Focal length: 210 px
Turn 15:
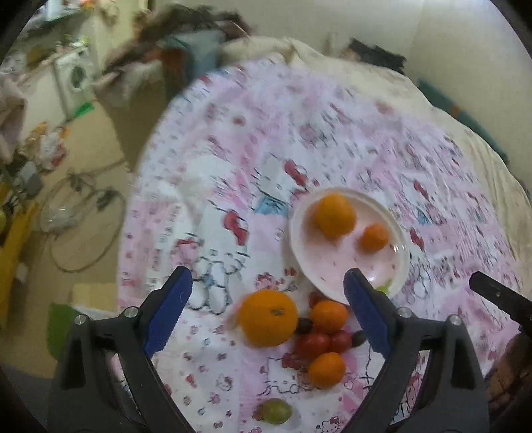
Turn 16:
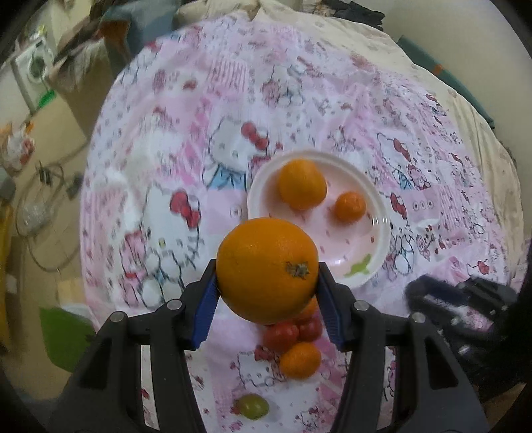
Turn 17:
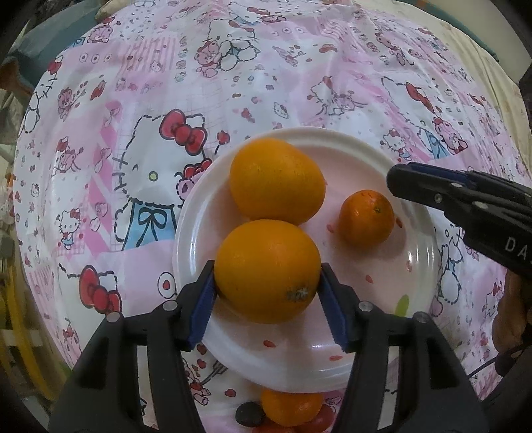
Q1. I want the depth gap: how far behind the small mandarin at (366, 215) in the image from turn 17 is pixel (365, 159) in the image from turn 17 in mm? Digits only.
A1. 29

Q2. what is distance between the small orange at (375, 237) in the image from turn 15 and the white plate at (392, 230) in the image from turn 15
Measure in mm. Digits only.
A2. 58

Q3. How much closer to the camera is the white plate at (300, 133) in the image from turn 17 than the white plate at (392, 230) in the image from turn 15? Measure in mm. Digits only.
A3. 145

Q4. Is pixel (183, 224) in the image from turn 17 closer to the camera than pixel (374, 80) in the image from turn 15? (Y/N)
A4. Y

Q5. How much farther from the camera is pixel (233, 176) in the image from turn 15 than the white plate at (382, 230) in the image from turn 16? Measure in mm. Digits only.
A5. 58

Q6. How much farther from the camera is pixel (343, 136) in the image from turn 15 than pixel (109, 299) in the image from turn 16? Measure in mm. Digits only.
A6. 299

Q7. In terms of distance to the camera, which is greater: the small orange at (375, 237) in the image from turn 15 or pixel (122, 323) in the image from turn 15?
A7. small orange at (375, 237) in the image from turn 15

